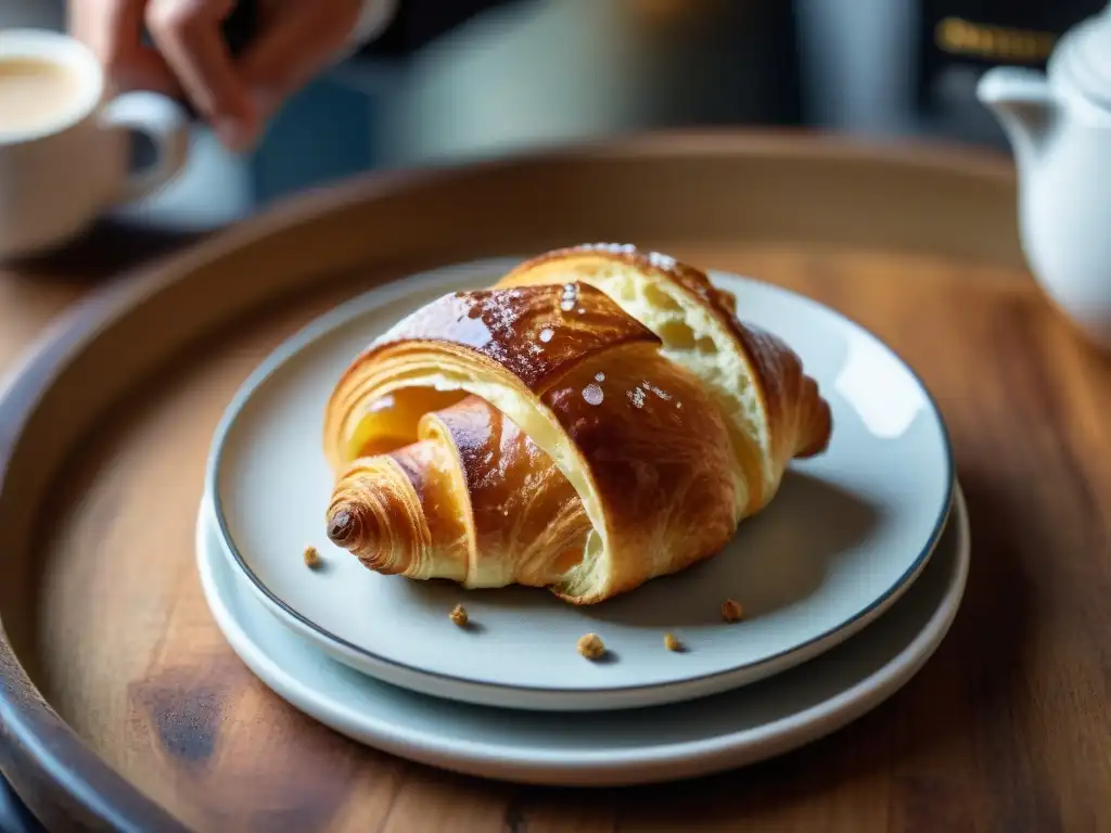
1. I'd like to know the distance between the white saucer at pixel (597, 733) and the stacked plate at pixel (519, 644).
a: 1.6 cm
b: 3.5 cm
b: 3.5 cm
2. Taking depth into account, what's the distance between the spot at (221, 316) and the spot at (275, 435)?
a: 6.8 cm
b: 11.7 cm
b: 11.7 cm
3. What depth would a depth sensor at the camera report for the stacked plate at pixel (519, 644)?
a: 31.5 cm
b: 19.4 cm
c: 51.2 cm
c: 51.2 cm
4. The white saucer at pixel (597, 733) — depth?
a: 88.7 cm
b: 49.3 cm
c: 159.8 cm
b: 49.3 cm
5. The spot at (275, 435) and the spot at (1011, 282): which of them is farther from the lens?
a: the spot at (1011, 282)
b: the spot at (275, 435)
a: the spot at (1011, 282)
